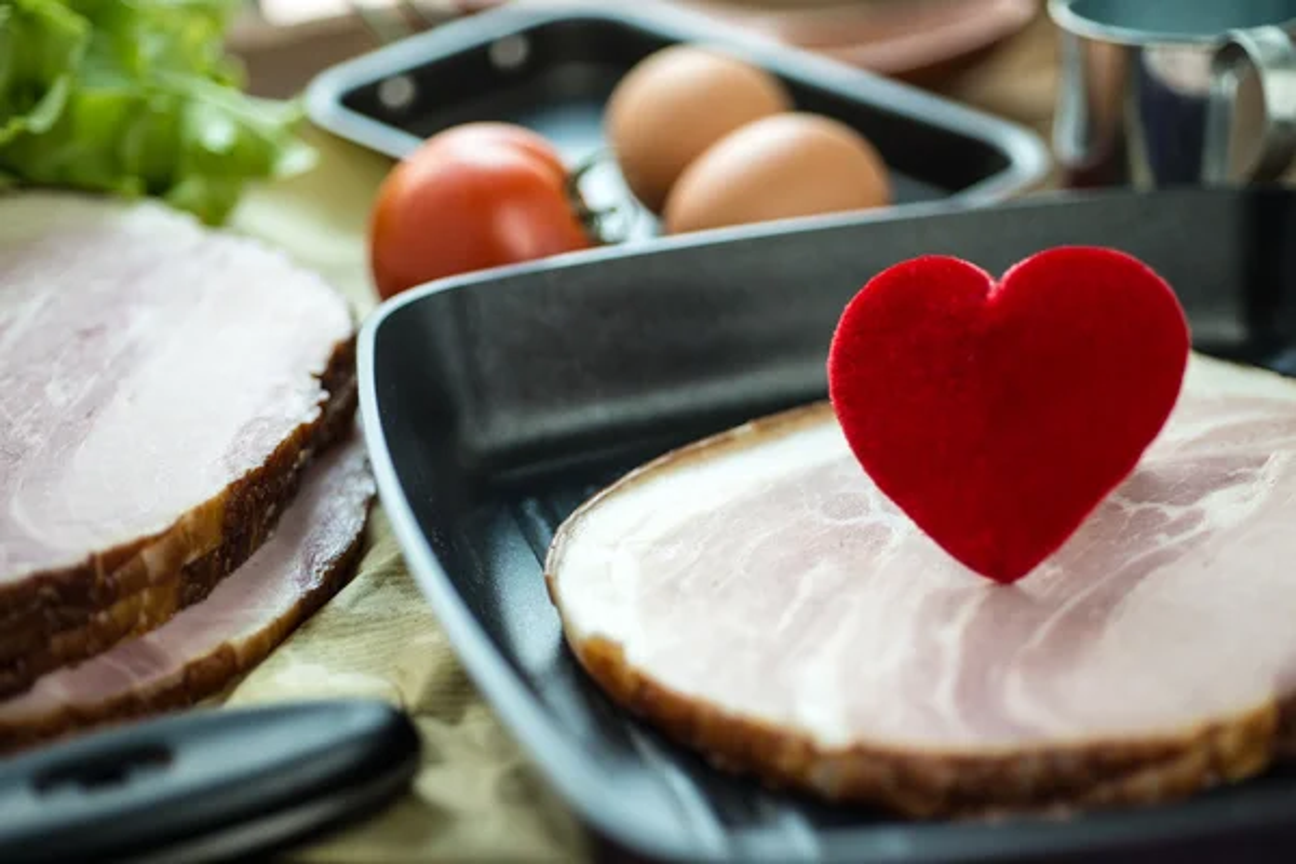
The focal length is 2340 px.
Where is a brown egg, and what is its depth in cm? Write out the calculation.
Pixel: (778, 176)
Edges: (670, 195), (880, 156)
Size in pixels = sqrt((880 - 670)**2 + (195 - 156)**2) = 214 px
Actual size ~ 5.8 cm
Distance from the camera = focal length * actual size / size in pixels = 2340 * 5.8 / 214 = 63.4 cm
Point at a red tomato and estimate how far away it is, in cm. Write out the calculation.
Pixel: (471, 208)
Edges: (370, 240), (567, 176)
Size in pixels = sqrt((567 - 370)**2 + (240 - 176)**2) = 207 px
Actual size ~ 5.5 cm
Distance from the camera = focal length * actual size / size in pixels = 2340 * 5.5 / 207 = 62.2 cm
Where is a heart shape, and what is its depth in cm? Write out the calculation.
Pixel: (1005, 394)
Edges: (854, 450), (1186, 329)
Size in pixels = sqrt((1186 - 854)**2 + (450 - 329)**2) = 353 px
Actual size ~ 7.1 cm
Distance from the camera = focal length * actual size / size in pixels = 2340 * 7.1 / 353 = 47.1 cm
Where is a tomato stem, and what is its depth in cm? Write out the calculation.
Pixel: (599, 214)
Edges: (582, 160), (616, 243)
Size in pixels = sqrt((616 - 582)**2 + (243 - 160)**2) = 90 px
Actual size ~ 2.5 cm
Distance from the camera = focal length * actual size / size in pixels = 2340 * 2.5 / 90 = 65.0 cm
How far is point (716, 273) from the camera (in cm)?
57.3
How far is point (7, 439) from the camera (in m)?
0.515
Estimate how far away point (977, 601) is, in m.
0.470
